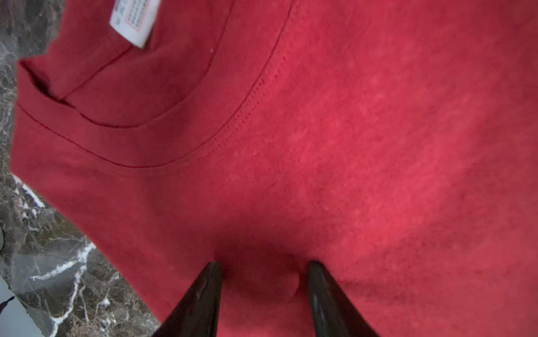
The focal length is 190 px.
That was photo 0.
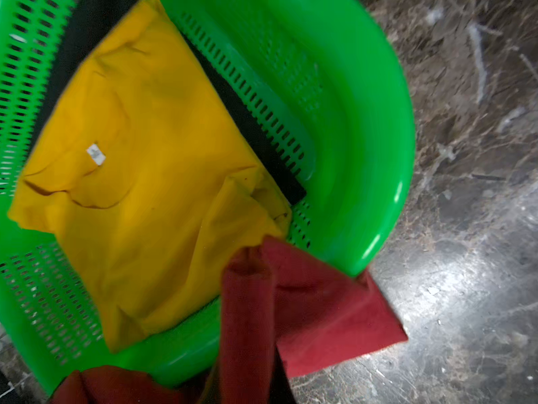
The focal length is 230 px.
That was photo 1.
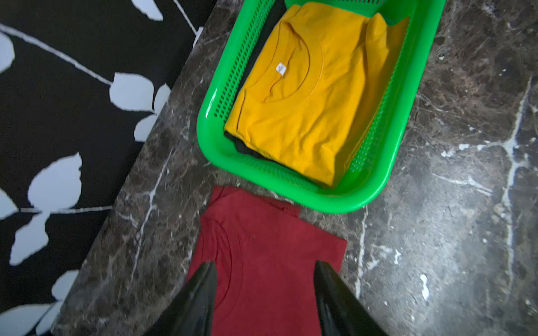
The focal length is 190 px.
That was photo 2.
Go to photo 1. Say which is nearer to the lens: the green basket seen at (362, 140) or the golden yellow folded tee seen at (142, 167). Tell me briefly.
The green basket, it seems.
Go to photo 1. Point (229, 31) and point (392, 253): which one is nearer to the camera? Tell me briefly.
Going with point (229, 31).
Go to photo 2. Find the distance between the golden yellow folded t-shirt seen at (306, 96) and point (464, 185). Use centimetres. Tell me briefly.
25.6cm
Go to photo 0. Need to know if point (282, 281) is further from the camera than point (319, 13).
yes
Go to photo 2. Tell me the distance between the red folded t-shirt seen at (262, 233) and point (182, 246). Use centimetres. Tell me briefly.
16.8cm or so.
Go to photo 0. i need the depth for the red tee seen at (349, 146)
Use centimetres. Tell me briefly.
Close to 8.0cm.
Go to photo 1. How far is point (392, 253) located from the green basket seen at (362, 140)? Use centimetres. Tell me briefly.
That's roughly 12.8cm.
